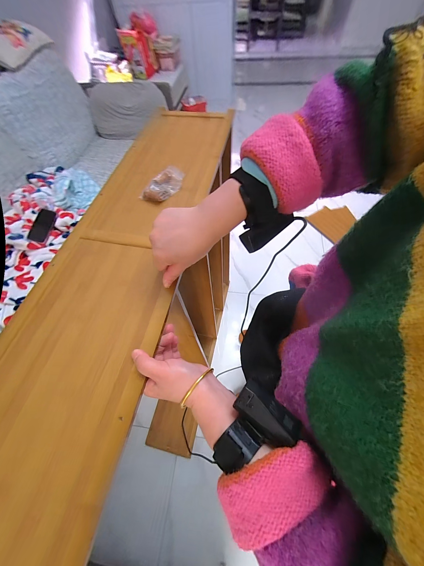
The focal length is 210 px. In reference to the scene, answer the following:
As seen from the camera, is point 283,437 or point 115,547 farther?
point 115,547

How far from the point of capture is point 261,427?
22.3 centimetres

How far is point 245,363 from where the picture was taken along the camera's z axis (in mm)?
347

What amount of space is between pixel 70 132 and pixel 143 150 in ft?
4.037

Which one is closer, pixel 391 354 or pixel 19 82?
pixel 391 354

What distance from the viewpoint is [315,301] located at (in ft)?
1.028

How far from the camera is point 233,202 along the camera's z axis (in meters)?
0.246

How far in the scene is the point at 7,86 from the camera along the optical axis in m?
1.075

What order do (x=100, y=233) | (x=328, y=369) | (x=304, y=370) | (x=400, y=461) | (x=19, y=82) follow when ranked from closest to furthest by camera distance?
(x=400, y=461), (x=328, y=369), (x=304, y=370), (x=100, y=233), (x=19, y=82)

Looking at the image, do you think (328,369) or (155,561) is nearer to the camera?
(328,369)

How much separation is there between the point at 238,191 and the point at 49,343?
0.332m

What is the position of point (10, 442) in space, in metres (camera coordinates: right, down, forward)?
(-0.230, 0.182, 0.244)

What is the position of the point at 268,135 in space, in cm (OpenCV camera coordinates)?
(5.8, -15.1, 21.9)

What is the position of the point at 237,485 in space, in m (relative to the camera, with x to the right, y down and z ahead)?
(0.023, 0.185, 0.196)

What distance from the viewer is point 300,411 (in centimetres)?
22.6

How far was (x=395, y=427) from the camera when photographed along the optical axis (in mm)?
142

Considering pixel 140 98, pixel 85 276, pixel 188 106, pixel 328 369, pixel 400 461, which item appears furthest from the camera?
pixel 188 106

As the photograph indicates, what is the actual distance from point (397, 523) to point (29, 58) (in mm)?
1996

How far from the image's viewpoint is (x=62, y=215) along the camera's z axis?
0.987 m

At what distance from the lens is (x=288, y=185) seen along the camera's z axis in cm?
22.1

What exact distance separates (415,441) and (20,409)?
1.273 feet

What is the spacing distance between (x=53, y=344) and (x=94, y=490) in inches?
7.34

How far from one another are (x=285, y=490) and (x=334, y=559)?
0.045 metres
